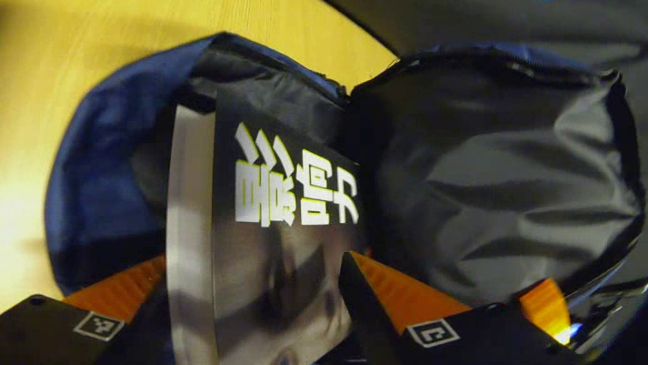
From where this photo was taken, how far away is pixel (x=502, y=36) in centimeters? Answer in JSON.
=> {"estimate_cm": 41.1}
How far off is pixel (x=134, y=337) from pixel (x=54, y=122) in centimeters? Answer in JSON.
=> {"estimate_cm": 16.6}
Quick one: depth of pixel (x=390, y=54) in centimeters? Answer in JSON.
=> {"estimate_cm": 52.3}
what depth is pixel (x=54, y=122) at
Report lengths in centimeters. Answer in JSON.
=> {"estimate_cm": 12.5}
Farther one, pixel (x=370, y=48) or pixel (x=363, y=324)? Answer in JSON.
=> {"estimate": "pixel (x=370, y=48)"}
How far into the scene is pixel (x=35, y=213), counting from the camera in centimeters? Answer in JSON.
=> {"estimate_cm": 11.7}
